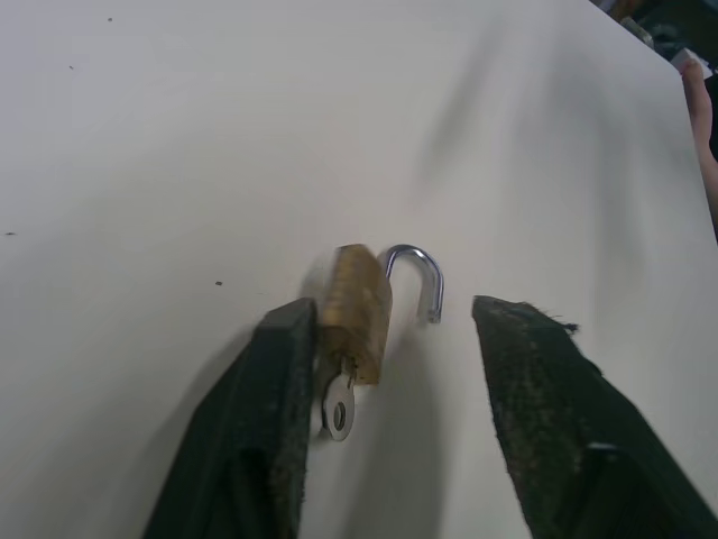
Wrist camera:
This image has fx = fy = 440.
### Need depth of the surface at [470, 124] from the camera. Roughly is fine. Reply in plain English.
19 centimetres from the camera.

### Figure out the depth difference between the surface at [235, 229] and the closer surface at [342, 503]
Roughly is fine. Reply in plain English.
About 2 centimetres further away.

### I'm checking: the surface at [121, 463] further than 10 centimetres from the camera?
Nope

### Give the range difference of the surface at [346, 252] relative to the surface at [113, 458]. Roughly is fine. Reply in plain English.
It's 3 centimetres farther away.

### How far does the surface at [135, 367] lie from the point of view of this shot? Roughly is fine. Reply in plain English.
Around 9 centimetres.

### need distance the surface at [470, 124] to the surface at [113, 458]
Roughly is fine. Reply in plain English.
Somewhere around 18 centimetres.

